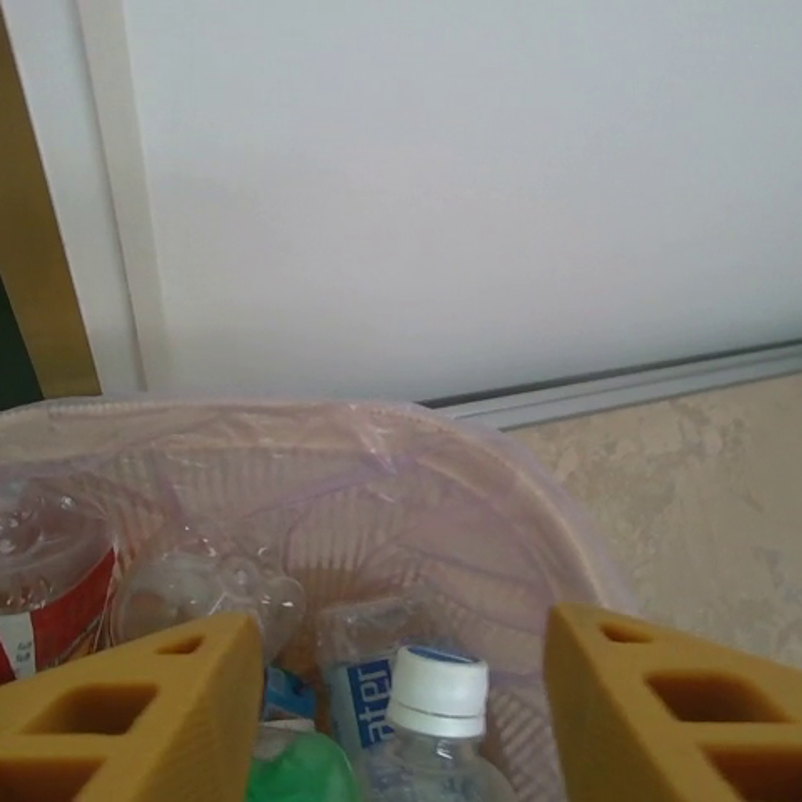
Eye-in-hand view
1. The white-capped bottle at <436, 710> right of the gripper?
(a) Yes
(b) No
(a) Yes
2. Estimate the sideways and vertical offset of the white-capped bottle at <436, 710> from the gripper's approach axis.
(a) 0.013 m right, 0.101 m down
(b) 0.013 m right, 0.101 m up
(a) 0.013 m right, 0.101 m down
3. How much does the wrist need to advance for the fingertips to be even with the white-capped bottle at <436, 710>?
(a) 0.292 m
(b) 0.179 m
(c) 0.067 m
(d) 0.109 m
(c) 0.067 m
